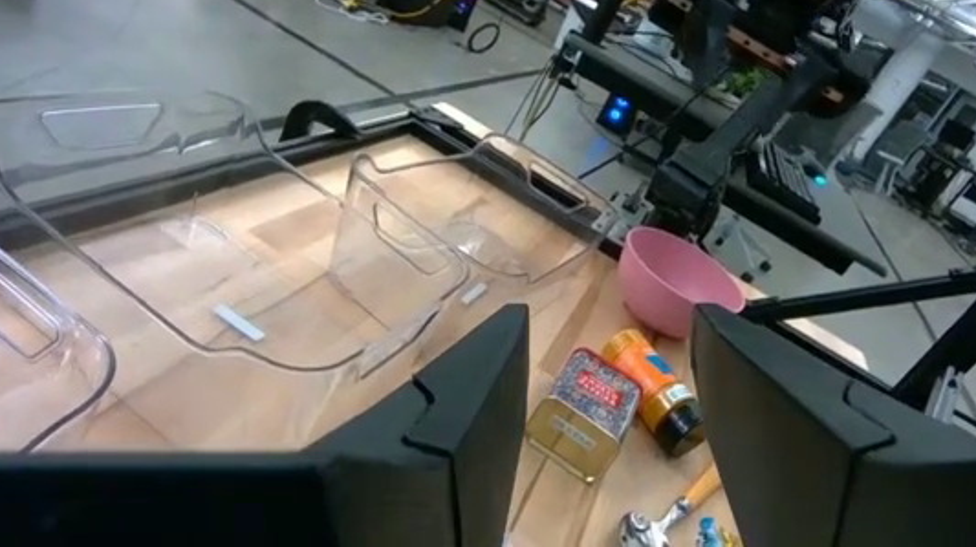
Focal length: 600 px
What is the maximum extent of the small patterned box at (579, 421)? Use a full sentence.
The actual length of the small patterned box at (579, 421) is close to 8.7 centimetres.
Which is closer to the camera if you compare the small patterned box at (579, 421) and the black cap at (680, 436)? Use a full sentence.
Looking at the small patterned box at (579, 421) and the black cap at (680, 436), what sits nearer the lens is the small patterned box.
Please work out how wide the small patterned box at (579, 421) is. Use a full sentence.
The breadth of the small patterned box at (579, 421) is about 5.9 centimetres.
